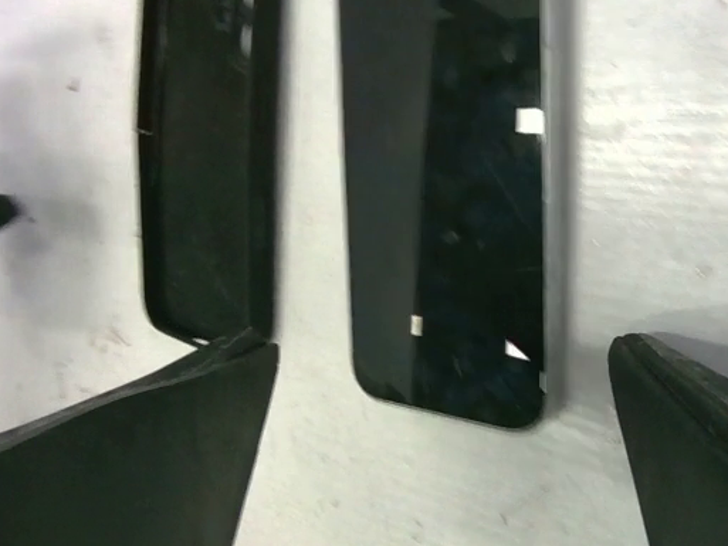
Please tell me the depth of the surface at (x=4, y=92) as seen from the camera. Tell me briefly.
Roughly 38.5cm from the viewpoint.
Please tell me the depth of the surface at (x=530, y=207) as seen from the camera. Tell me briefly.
Roughly 15.3cm from the viewpoint.
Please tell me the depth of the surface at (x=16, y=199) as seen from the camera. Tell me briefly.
Roughly 39.0cm from the viewpoint.
